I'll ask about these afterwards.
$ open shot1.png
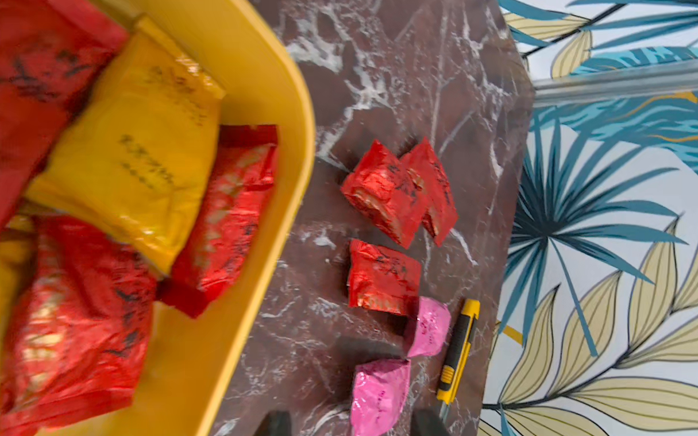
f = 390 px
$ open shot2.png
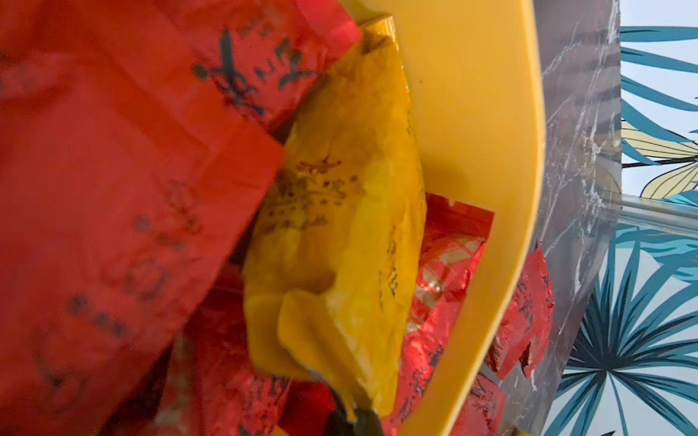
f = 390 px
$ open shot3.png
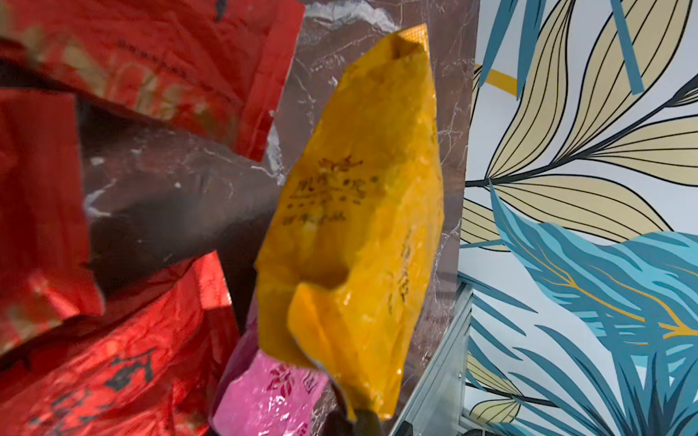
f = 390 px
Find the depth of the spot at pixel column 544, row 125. 424 millimeters
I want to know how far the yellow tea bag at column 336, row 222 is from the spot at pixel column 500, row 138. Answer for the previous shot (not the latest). 82 millimeters
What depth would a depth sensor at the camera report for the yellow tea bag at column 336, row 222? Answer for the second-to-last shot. 78 millimeters
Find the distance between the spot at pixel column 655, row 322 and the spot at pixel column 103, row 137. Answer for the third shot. 557 millimeters
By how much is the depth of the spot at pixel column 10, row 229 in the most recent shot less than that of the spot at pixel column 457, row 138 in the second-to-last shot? 62 millimeters
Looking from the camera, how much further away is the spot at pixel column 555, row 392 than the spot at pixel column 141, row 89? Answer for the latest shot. 488 millimeters
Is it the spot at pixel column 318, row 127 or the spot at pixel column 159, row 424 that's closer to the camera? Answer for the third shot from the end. the spot at pixel column 159, row 424
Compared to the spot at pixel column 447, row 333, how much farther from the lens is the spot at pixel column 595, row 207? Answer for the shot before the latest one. 382 millimeters
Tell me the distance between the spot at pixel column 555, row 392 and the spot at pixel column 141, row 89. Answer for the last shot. 665 millimeters
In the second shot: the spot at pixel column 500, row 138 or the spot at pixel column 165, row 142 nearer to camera the spot at pixel column 165, row 142
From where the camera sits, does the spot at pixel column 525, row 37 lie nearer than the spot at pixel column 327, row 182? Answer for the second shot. no
